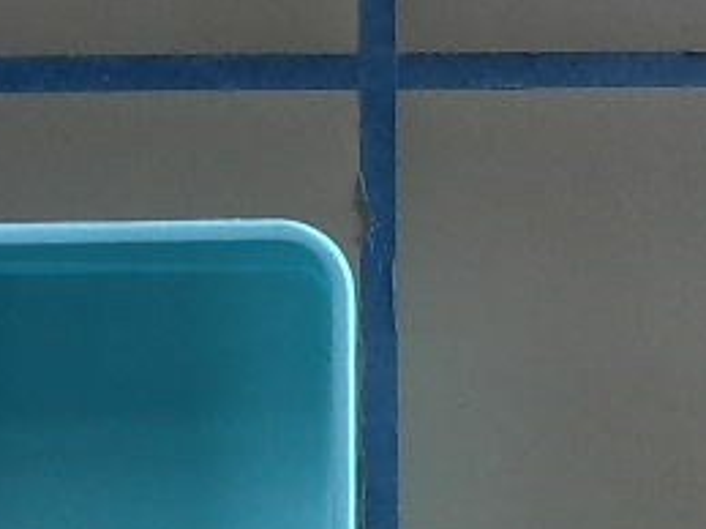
distance from camera to pixel (513, 47) in cm? Round it.
Answer: I'd say 35 centimetres.
Give the depth of pixel (617, 279) relative to the camera. Use cm. Round it.
Answer: Pixel (617, 279) sits about 35 centimetres away.
Give the depth of pixel (459, 115) relative to the camera. Use cm. Round it.
Answer: The camera is 35 centimetres from pixel (459, 115).
How far back from the lens is pixel (66, 14) in cm? Round it.
Answer: Close to 36 centimetres.
does pixel (448, 388) exceed 60 centimetres in distance from the camera
Answer yes or no.
Answer: No.
